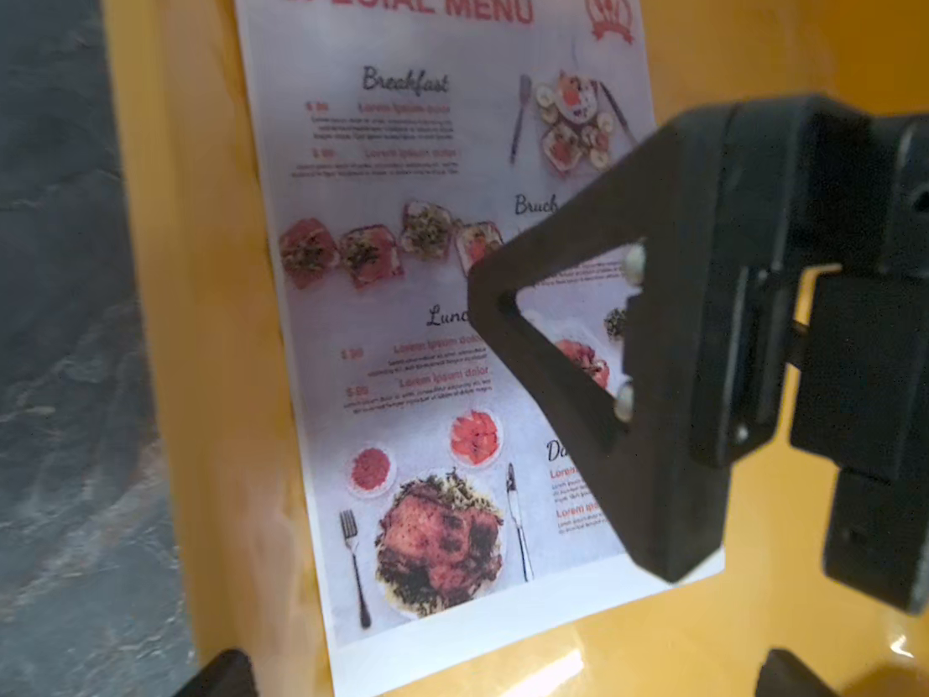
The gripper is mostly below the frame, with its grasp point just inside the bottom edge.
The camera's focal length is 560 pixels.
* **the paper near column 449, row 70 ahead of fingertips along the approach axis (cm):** 14
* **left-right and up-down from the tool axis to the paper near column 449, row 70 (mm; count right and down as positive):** -16, -85
